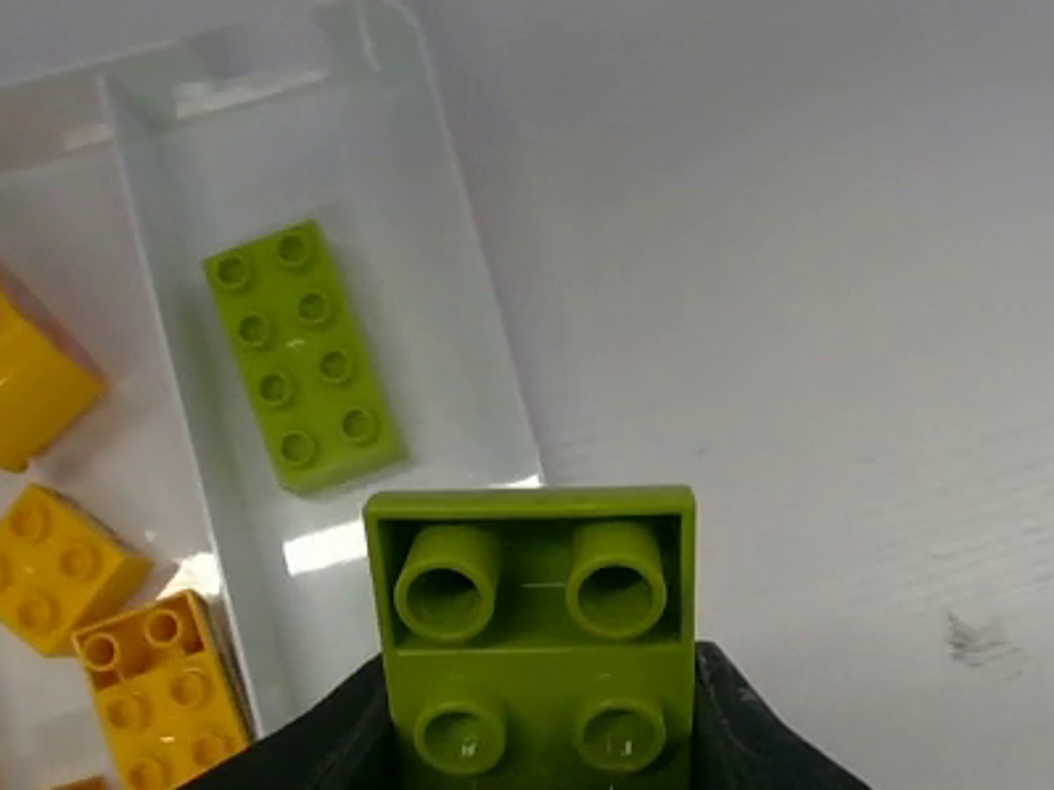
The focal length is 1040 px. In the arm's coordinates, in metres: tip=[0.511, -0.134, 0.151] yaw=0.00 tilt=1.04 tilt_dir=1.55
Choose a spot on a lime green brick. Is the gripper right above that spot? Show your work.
Lime green brick: at (537, 659)
Where the gripper would land: (550, 659)
Gap right in the image: about -0.001 m
Gap up in the image: about -0.002 m
Image right, in the arm's axes = (cos(yaw), sin(yaw)) = (cos(0.00), sin(0.00)) = (1.000, 0.000)
Image up, in the arm's axes = (-sin(yaw), cos(yaw)) = (0.000, 1.000)
Move = gap right * image right + gap up * image up = -0.001 * (1.000, 0.000) + (-0.002) * (0.000, 1.000) = (-0.001, -0.002) m
Goal = tip + move = (0.511, -0.134) + (-0.001, -0.002) = (0.510, -0.136) m
Distance to move = sqrt((-0.001)^2 + (-0.002)^2) = 0.002 m
Lined up (within 0.02 m)? 0.002 < 0.02, so yes
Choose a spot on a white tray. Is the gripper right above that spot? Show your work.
White tray: at (474, 262)
Where the gripper would land: (550, 659)
Gap right in the image: about -0.023 m
Gap up in the image: about 0.111 m
Image right, in the arm's axes = (cos(yaw), sin(yaw)) = (cos(0.00), sin(0.00)) = (1.000, 0.000)
Image up, in the arm's axes = (-sin(yaw), cos(yaw)) = (0.000, 1.000)
Move = gap right * image right + gap up * image up = -0.023 * (1.000, 0.000) + 0.111 * (0.000, 1.000) = (-0.023, 0.111) m
Goal = tip + move = (0.511, -0.134) + (-0.023, 0.111) = (0.488, -0.023) m
Distance to move = sqrt((-0.023)^2 + 0.111^2) = 0.113 m
Lined up (within 0.02 m)? 0.113 >= 0.02, so no
